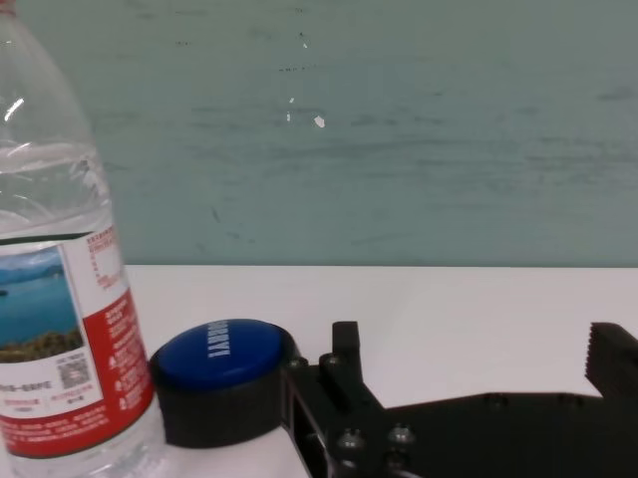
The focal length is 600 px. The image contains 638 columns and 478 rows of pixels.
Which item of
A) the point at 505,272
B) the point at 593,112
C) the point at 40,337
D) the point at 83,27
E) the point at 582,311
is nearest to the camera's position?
the point at 40,337

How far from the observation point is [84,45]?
1.702 feet

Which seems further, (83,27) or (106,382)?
(83,27)

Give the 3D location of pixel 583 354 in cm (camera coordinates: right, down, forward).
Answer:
(14.6, 6.1, 34.7)

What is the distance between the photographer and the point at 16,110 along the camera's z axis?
0.215 m

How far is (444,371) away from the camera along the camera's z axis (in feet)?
1.122

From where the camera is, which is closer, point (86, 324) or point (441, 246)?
point (86, 324)

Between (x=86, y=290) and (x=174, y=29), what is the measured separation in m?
0.327

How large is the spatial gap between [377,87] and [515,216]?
146 millimetres

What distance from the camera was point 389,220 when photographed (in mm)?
495

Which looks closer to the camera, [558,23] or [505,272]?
[558,23]

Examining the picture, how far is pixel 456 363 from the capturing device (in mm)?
349

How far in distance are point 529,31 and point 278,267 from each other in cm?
27.1

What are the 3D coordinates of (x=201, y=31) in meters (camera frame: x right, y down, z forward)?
(-0.101, -0.173, 0.486)

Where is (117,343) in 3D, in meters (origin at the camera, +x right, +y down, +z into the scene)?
(-0.085, 0.039, 0.244)

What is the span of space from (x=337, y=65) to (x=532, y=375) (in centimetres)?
27.0

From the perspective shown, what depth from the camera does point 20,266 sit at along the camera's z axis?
0.702 ft

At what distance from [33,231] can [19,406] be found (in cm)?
6.9

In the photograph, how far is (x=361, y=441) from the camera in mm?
107

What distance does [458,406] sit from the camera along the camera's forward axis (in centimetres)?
11.8

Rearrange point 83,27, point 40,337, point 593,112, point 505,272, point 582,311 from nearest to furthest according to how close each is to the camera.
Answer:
point 40,337 → point 582,311 → point 593,112 → point 505,272 → point 83,27

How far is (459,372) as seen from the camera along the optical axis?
0.339 meters

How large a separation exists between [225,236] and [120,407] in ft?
1.002
